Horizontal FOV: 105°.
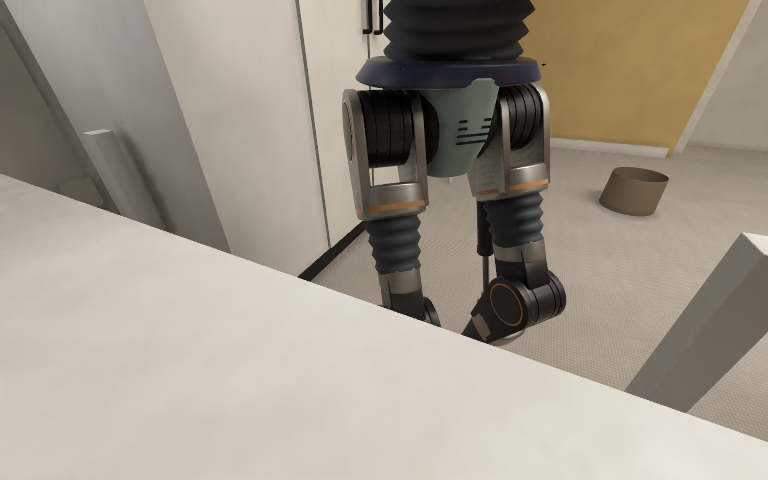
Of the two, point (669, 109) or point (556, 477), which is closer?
point (556, 477)

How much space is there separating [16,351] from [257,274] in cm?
13.1

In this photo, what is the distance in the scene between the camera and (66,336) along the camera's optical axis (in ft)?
0.578

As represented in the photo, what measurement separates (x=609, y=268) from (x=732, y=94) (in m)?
3.093

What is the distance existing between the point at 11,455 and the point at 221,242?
2.911 ft

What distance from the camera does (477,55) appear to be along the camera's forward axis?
427mm

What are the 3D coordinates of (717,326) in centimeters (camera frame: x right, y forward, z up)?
(40.0, 35.7, -10.4)

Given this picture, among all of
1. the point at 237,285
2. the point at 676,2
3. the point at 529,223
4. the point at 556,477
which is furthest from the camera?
the point at 676,2

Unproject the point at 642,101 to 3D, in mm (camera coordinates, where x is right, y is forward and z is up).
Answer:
(2343, 2693, 1255)

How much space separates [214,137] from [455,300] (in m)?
1.020

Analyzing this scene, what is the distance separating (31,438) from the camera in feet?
0.424

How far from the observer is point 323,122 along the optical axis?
117.2 cm

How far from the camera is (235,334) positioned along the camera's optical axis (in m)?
0.176

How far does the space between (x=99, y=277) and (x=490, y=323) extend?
0.655 m

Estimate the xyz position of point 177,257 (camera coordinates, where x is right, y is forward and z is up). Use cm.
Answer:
(-16.9, 24.3, -1.4)

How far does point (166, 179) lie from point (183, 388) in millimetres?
966

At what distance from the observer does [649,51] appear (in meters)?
2.523

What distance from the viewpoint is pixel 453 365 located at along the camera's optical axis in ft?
0.515

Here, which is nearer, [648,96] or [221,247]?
[221,247]

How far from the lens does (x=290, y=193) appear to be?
111.7 cm

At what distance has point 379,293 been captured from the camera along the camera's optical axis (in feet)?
4.196

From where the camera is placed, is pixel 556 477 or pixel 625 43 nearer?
pixel 556 477

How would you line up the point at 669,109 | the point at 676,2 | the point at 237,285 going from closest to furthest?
the point at 237,285 → the point at 676,2 → the point at 669,109
